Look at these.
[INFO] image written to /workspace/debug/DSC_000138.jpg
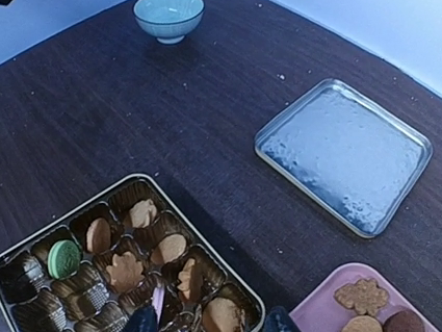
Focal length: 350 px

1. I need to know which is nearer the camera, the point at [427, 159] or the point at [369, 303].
point at [369, 303]
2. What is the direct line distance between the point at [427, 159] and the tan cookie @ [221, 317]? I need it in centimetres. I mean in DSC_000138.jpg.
32.6
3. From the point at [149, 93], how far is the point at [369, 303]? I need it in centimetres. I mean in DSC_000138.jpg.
37.6
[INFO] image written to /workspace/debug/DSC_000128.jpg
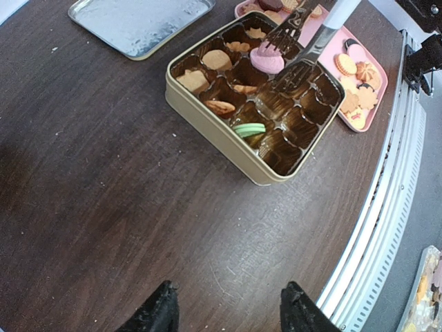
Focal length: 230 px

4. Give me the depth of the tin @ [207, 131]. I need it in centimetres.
26.0
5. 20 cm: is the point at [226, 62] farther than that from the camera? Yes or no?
Yes.
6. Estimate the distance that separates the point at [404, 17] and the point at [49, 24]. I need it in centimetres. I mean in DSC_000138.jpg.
64.0
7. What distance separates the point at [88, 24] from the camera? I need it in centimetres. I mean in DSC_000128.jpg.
26.2
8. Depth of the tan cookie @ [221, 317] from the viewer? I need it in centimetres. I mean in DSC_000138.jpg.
27.4
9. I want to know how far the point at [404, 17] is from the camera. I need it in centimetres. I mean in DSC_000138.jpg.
48.7
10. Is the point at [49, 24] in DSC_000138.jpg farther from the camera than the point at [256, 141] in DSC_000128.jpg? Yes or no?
Yes.
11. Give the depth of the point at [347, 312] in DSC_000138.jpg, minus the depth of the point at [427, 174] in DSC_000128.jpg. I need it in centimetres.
-9.5
